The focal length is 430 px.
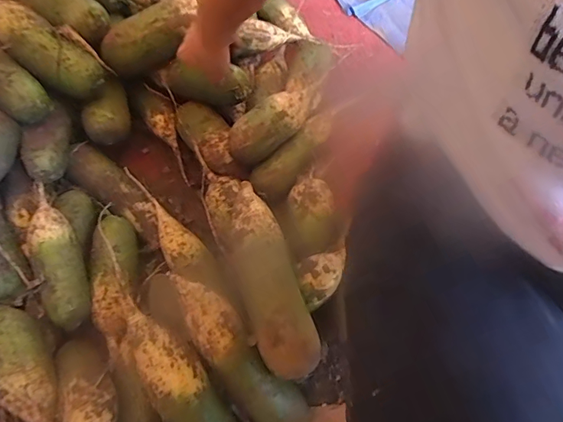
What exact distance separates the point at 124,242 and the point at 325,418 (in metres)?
0.355

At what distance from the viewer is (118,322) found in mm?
562

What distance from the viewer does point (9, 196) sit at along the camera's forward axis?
2.034ft

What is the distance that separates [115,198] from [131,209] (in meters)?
0.034

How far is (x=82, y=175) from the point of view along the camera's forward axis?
2.135 feet

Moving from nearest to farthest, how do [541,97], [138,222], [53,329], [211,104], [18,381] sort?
[541,97]
[18,381]
[53,329]
[138,222]
[211,104]

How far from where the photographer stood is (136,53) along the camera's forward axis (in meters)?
0.633

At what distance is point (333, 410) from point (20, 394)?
37.1 centimetres

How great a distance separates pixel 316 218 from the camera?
60.3cm

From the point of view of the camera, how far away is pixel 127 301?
0.505 m

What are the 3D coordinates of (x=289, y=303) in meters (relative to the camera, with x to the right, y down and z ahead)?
(0.009, 0.108, 0.504)

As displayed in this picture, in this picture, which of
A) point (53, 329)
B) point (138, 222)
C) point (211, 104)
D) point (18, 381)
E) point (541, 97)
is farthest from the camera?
point (211, 104)

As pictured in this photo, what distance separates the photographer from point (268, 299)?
503mm

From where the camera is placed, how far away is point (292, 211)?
61.1 centimetres

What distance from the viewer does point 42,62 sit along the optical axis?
58.6 cm

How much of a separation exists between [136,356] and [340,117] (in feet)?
1.513

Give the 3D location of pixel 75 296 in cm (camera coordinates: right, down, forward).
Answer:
(-25.4, 10.5, 53.3)

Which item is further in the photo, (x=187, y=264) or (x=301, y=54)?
(x=301, y=54)

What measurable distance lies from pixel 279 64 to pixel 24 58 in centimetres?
38.1

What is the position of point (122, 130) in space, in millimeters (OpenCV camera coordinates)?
(-241, -122, 653)

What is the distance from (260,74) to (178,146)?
7.16 inches

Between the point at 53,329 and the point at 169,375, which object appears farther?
the point at 53,329

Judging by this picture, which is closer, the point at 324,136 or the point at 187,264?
the point at 187,264
